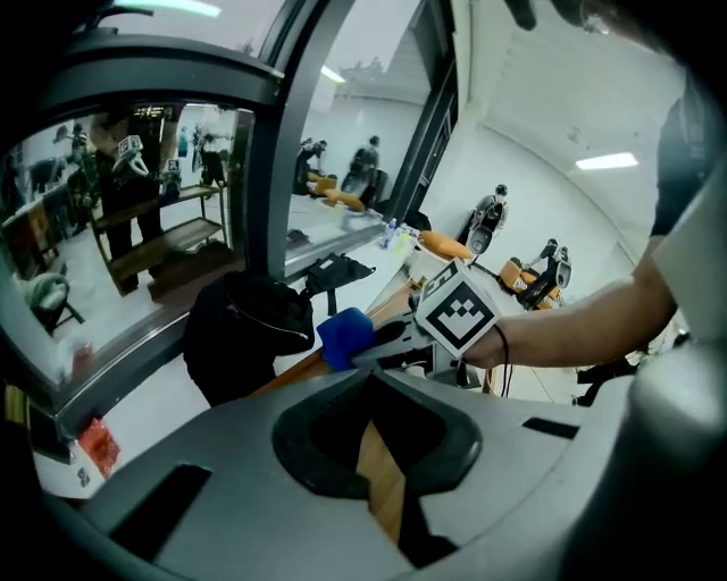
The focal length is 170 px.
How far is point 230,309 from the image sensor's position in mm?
381

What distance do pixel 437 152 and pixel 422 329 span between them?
279.8 cm

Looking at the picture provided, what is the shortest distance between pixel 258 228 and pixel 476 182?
10.451ft

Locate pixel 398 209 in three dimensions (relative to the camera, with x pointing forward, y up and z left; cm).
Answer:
(182.1, 90.3, -34.2)

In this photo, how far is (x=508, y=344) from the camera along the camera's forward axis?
150 mm

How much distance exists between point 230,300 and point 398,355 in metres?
0.452

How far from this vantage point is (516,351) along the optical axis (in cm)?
14.8

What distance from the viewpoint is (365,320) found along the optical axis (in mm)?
253

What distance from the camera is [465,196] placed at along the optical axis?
7.895 feet

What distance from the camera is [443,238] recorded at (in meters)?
1.629

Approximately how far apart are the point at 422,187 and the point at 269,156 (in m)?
2.475

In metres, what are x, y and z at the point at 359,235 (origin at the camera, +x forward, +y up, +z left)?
(1.337, 0.430, 0.067)

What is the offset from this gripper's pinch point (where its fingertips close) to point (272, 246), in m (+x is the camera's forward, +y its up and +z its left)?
(0.369, 0.183, 0.302)

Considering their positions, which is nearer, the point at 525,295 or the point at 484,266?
the point at 525,295

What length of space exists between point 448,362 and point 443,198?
296.8cm

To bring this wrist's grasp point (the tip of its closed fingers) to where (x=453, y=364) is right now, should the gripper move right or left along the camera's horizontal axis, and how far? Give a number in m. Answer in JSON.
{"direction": "right", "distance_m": 0.086}

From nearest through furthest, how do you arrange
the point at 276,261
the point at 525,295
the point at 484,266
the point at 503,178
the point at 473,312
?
the point at 473,312 → the point at 276,261 → the point at 503,178 → the point at 525,295 → the point at 484,266

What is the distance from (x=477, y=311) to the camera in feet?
0.484

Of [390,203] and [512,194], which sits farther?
[512,194]

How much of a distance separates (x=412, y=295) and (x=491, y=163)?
11.144 feet

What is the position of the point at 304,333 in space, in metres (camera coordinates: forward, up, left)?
(0.543, -0.148, 0.210)

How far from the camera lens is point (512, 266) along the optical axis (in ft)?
9.363

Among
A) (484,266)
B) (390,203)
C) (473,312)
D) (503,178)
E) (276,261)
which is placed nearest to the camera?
(473,312)

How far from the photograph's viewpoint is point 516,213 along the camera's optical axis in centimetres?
247.8

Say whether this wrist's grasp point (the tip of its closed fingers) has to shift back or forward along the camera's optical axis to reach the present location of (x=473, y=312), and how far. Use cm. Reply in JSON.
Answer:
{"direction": "forward", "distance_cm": 3.9}

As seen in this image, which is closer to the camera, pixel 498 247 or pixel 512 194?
pixel 512 194

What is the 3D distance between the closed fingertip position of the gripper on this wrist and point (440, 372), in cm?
10.5
